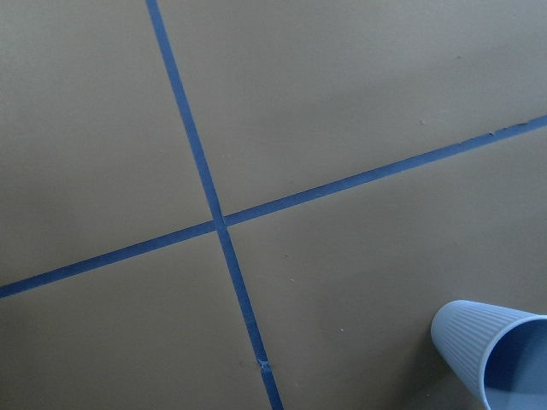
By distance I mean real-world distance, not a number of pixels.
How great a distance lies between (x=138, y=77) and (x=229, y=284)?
20.7cm

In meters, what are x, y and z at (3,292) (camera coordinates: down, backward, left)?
(0.076, -0.354, 0.242)

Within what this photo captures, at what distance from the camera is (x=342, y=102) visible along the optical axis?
1.212ft

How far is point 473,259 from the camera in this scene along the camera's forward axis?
369 millimetres

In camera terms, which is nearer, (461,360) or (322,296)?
(461,360)

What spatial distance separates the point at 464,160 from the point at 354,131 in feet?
0.351

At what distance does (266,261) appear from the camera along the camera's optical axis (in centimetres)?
36.4

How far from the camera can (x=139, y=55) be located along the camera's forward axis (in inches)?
14.35

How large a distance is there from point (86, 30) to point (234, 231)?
0.229 m

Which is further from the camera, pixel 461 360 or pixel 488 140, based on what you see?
pixel 488 140

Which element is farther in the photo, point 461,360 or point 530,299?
point 530,299

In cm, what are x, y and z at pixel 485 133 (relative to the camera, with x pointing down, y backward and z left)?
(-6.9, -37.3, -19.8)

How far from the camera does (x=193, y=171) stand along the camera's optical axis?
364 millimetres

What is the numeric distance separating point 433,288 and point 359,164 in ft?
0.439

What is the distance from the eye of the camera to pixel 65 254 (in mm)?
358

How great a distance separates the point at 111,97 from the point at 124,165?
2.48 inches

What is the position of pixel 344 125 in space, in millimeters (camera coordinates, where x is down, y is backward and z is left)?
(-75, -369, -65)

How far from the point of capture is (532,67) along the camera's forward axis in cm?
37.6

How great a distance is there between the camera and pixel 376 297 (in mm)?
366

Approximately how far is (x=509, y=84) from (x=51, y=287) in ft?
1.518

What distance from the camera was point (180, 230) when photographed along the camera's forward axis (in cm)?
36.2
